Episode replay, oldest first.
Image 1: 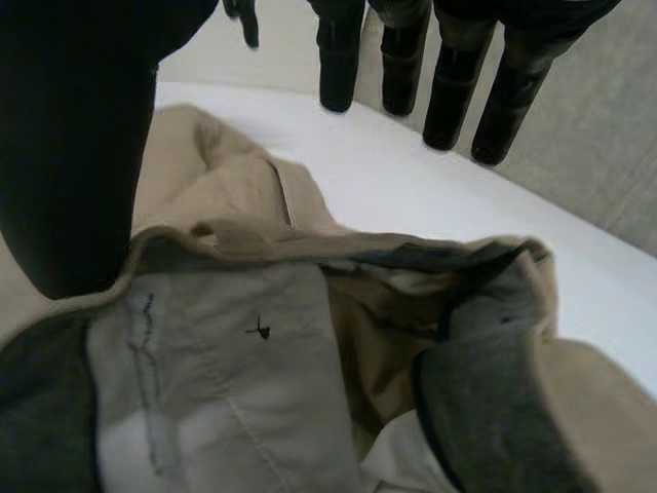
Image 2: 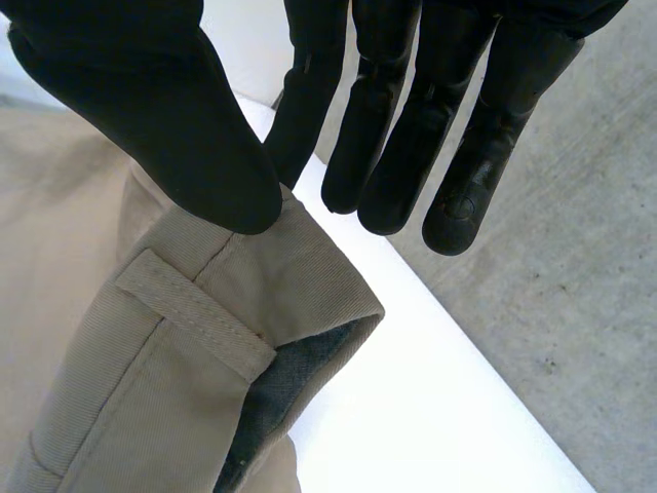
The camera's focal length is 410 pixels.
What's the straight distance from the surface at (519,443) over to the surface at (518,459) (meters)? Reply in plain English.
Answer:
The distance from the surface at (519,443) to the surface at (518,459) is 0.037m.
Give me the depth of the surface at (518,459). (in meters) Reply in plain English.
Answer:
The depth at the surface at (518,459) is 0.513m.
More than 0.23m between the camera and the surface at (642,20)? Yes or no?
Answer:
yes
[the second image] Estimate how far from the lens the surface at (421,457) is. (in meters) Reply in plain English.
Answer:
The depth of the surface at (421,457) is 0.404m.
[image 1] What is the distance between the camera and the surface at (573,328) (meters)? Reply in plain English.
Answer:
The range from the camera to the surface at (573,328) is 0.329m.
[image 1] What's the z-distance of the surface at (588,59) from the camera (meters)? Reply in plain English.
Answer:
The surface at (588,59) appears at a camera distance of 0.565m.
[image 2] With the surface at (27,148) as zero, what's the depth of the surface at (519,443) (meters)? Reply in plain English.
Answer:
The extra depth of the surface at (519,443) over the surface at (27,148) is 0.180m.
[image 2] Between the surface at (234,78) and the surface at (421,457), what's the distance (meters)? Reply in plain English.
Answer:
From the surface at (234,78) to the surface at (421,457) it is 0.767m.
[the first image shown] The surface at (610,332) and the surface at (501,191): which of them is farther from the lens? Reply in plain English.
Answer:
Between the surface at (501,191) and the surface at (610,332), the one that lies farther from the camera is the surface at (501,191).
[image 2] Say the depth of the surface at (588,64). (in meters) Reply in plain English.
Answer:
The depth at the surface at (588,64) is 0.591m.
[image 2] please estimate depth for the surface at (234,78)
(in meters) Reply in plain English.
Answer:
The depth of the surface at (234,78) is 0.843m.
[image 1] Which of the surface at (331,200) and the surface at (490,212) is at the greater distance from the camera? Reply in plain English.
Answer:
Comparing the surface at (331,200) with the surface at (490,212), the object at greater depth is the surface at (490,212).
